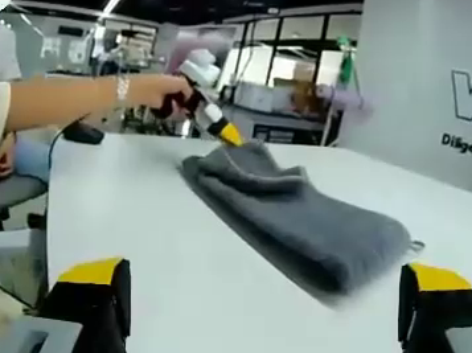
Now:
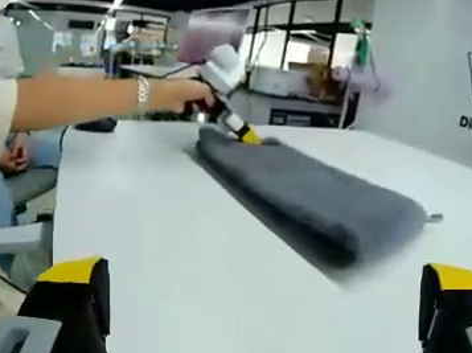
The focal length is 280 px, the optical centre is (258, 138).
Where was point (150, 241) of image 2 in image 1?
[136, 249]
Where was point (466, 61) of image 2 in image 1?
[449, 79]
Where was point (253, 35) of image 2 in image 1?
[239, 49]
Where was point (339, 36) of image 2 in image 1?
[324, 53]
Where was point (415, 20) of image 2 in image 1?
[401, 39]
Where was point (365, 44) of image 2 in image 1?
[350, 61]
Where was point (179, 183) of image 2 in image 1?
[163, 196]
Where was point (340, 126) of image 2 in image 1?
[322, 143]
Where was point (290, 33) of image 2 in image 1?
[276, 49]
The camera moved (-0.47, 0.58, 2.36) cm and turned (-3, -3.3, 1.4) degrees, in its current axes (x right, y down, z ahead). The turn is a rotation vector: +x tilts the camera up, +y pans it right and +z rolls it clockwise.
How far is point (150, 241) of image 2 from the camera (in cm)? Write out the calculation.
Match in image 1: (136, 249)
Lens distortion: too large to triangulate
Estimated depth ≈ 22.6 cm
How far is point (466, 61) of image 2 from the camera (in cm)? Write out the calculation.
Match in image 1: (449, 79)
Lens distortion: too large to triangulate
Estimated depth ≈ 203.5 cm
